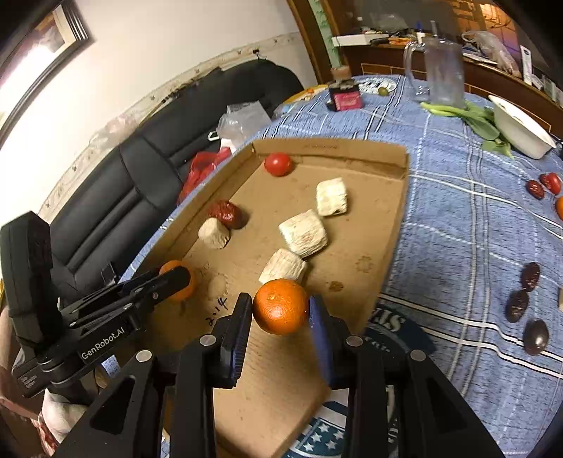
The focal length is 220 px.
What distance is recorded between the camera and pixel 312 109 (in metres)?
0.35

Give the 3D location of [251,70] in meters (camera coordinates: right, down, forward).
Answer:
(-0.144, -0.935, 0.892)

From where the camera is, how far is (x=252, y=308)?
12.3 cm

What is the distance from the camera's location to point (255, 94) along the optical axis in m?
0.95

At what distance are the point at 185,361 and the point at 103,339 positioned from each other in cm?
6.6

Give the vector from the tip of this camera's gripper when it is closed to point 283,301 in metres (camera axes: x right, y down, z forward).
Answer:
(0.002, -0.005, -0.015)

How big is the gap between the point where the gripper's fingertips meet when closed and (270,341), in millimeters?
39

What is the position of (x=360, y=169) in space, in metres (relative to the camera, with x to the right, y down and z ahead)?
(0.090, -0.081, 0.215)

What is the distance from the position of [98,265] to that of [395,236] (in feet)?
3.87

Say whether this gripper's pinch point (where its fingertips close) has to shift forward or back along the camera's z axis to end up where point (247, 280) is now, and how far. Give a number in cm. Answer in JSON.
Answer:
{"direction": "forward", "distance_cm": 5.3}

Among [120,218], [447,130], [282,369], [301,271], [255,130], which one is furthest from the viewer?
[120,218]

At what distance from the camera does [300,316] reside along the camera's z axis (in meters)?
0.12

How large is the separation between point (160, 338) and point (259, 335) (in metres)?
0.11

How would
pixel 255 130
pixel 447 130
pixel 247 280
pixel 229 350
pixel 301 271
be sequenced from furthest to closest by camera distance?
1. pixel 255 130
2. pixel 447 130
3. pixel 247 280
4. pixel 301 271
5. pixel 229 350

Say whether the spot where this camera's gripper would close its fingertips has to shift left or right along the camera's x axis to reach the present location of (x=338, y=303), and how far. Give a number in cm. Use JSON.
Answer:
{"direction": "right", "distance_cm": 4.2}

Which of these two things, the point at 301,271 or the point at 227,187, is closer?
the point at 301,271

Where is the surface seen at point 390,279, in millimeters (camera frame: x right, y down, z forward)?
(84, 27, 146)

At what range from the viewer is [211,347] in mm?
73

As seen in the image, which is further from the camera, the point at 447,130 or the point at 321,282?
the point at 447,130

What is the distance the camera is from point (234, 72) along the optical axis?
87.8 centimetres

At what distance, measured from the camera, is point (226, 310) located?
17.2cm

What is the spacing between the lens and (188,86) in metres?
0.87

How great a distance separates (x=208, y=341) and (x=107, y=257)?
108.7 centimetres

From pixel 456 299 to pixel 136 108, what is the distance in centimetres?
136.1

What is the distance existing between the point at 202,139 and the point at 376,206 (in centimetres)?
96.5

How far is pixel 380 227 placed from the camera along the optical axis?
0.17 m

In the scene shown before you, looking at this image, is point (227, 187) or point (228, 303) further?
point (227, 187)
